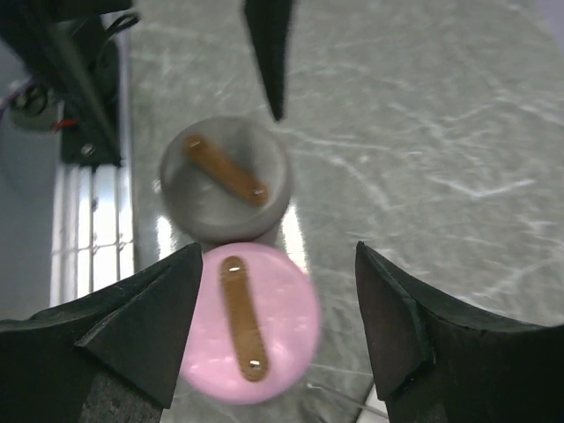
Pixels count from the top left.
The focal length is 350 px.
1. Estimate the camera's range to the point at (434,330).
Around 0.069m.
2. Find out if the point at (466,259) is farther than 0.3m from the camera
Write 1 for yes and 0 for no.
1
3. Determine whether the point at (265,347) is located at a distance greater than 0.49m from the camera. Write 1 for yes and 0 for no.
0
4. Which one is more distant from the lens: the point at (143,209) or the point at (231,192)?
The point at (143,209).
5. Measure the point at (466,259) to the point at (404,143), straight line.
Around 0.177m.
